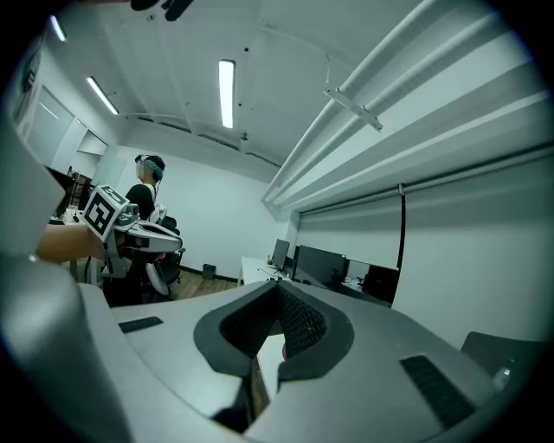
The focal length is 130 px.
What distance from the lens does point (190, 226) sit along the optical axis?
271.7 cm

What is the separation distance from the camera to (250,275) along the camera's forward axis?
144.3 centimetres

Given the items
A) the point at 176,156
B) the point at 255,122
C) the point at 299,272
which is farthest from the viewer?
the point at 176,156

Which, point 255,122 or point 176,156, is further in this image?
point 176,156

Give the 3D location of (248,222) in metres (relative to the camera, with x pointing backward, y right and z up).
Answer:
(-3.105, -0.682, -0.112)

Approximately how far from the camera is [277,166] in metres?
3.533

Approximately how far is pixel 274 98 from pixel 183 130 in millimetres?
2973

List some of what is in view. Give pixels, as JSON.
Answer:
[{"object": "person", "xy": [148, 182]}]

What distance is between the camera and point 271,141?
2.848m

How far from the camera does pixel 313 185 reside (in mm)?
1716

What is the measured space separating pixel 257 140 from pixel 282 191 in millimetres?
1704

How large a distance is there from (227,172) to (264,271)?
257.8 cm

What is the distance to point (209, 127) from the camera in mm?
2913

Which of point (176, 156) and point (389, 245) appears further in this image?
point (176, 156)

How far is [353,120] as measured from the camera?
2.188 ft

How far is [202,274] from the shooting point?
2.555m

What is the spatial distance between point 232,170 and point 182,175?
1.294 m

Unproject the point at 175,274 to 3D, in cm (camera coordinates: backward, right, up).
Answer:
(-144.2, -139.1, -77.4)
